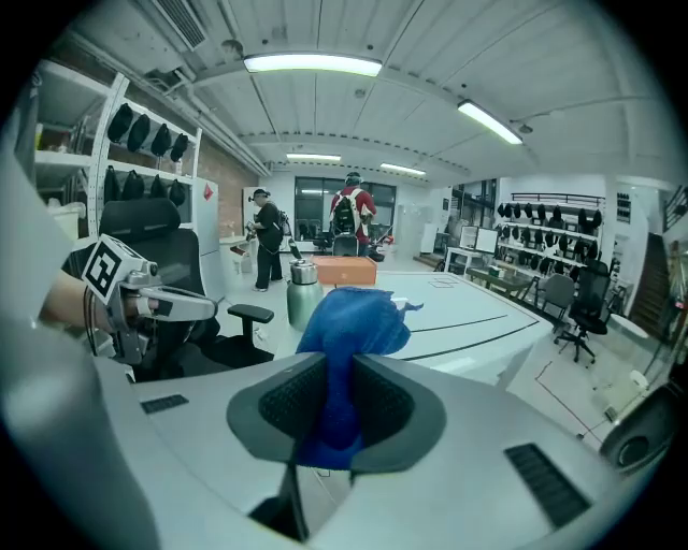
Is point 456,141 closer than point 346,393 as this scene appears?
No

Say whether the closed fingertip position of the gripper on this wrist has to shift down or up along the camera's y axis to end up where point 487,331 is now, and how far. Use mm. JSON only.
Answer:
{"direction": "down", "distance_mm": 96}

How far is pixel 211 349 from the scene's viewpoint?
0.577 meters

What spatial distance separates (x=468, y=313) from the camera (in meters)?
0.408

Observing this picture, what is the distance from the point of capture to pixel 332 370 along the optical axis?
0.324ft

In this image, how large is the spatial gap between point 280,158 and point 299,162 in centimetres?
58.8

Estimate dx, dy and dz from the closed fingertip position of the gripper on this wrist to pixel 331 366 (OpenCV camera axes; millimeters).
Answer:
(0, 9, -8)

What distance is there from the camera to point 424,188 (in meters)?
4.737

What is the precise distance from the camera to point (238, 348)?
2.098 feet

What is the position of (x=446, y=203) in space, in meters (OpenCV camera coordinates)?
(3.571, -2.383, 4.774)

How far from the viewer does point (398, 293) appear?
0.535 meters

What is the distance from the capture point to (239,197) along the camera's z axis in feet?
11.018

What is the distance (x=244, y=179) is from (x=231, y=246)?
8.041ft

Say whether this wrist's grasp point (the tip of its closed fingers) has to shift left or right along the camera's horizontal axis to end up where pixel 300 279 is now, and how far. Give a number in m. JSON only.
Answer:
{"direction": "left", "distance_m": 0.070}

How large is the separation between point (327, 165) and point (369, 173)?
131.9 centimetres

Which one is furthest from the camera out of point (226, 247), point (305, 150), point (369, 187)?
point (369, 187)

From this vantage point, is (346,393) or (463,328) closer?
(346,393)

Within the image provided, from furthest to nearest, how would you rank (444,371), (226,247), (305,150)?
1. (305,150)
2. (226,247)
3. (444,371)

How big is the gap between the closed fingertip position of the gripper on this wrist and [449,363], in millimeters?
266

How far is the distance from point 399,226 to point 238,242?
459.2 cm

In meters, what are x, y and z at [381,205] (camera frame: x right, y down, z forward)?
(1.239, -2.165, 4.935)

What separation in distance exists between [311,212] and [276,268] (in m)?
2.766

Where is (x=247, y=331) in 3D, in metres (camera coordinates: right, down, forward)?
(-0.465, 0.288, 0.707)

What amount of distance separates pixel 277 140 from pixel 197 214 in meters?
2.627

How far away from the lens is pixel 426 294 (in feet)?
1.749

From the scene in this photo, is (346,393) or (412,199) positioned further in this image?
(412,199)

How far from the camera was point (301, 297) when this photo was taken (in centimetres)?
29.6
